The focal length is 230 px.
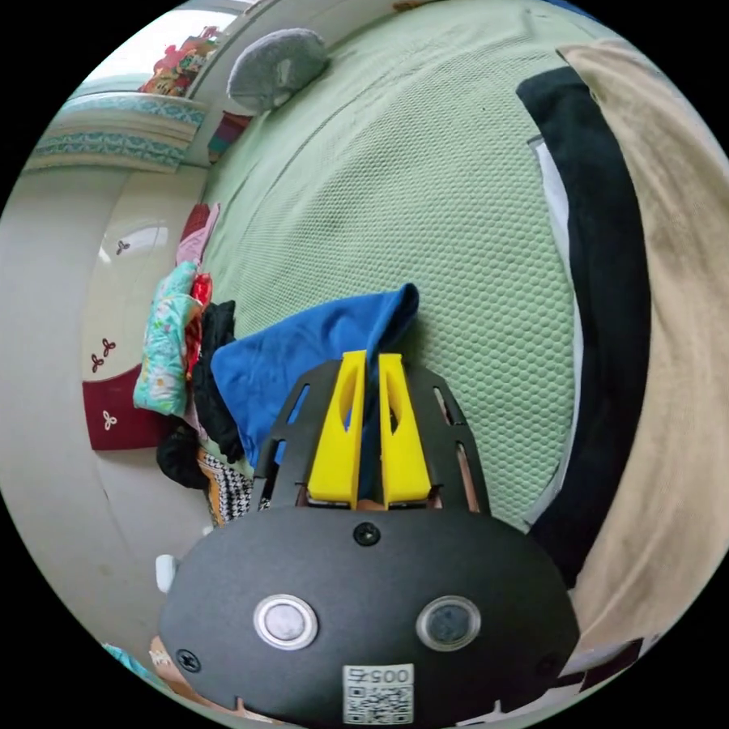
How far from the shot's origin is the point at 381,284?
0.21m

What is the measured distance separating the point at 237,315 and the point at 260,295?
11.6 cm

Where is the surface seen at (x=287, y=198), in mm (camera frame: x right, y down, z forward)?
(-142, -293, 326)

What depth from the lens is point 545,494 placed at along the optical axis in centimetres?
11.7

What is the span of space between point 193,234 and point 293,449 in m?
1.22

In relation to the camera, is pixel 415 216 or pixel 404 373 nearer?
pixel 404 373

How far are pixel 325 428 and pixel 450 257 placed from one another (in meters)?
0.16

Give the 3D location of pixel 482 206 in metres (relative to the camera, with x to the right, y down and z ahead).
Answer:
(0.093, -0.126, 0.139)

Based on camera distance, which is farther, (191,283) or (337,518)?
(191,283)

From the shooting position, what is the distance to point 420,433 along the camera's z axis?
2.97 inches

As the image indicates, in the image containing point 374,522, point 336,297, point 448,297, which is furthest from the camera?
point 336,297

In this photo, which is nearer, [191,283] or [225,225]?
[225,225]

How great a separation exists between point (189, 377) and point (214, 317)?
304 millimetres

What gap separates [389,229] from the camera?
201 millimetres

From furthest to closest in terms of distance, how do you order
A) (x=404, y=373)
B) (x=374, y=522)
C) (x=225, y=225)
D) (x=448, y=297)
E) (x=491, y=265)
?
(x=225, y=225)
(x=448, y=297)
(x=491, y=265)
(x=404, y=373)
(x=374, y=522)

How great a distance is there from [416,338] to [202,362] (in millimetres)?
656

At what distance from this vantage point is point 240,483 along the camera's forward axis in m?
0.73

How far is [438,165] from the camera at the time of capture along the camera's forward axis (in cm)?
15.9

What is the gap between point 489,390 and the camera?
0.494 ft

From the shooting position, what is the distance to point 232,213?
0.56 m

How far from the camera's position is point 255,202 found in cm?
42.4

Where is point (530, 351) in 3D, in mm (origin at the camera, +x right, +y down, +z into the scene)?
(113, -9, 128)

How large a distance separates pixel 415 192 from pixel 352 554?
0.26 metres
